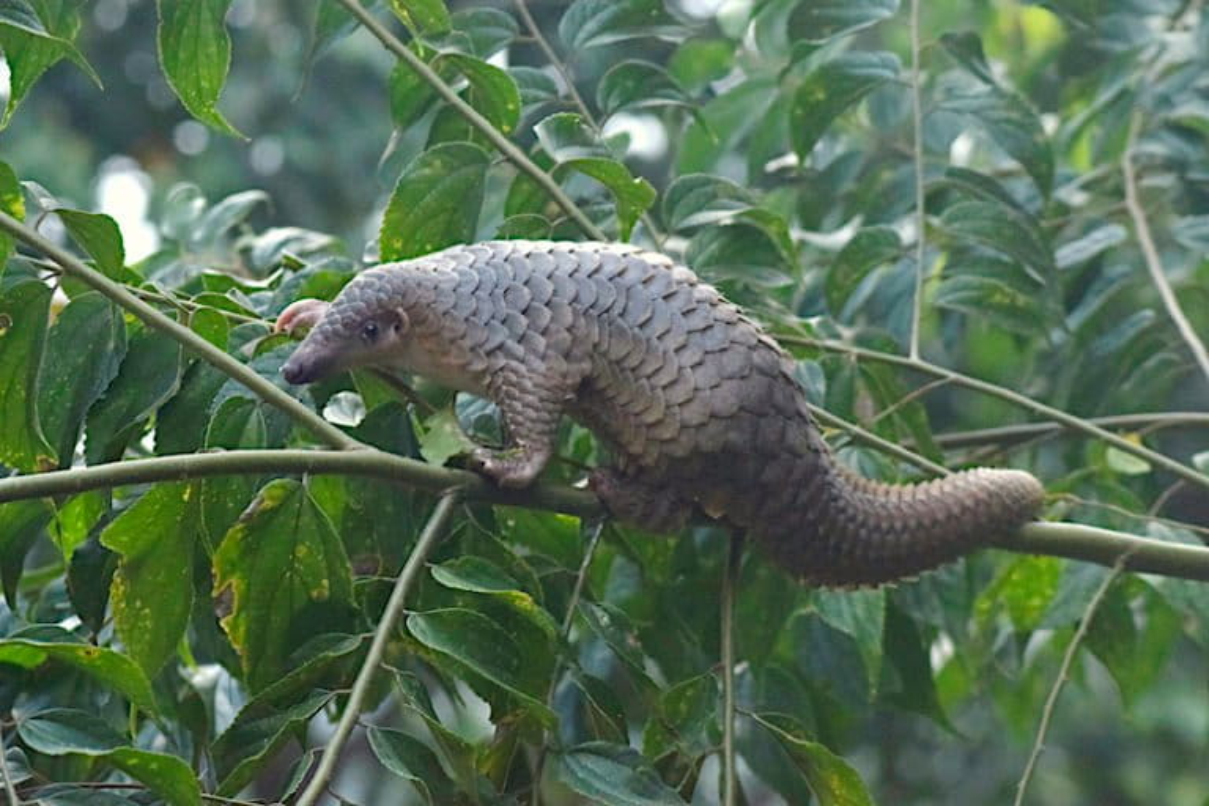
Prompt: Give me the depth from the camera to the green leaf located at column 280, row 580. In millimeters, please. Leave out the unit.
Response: 1595

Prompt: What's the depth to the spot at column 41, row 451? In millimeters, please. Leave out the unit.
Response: 1620

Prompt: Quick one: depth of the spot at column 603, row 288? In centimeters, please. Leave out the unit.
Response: 165.2

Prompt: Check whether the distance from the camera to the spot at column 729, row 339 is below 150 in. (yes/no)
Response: Yes.

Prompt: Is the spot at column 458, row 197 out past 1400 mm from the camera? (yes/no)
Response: Yes.

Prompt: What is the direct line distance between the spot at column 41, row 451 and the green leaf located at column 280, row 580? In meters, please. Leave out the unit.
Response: 0.177

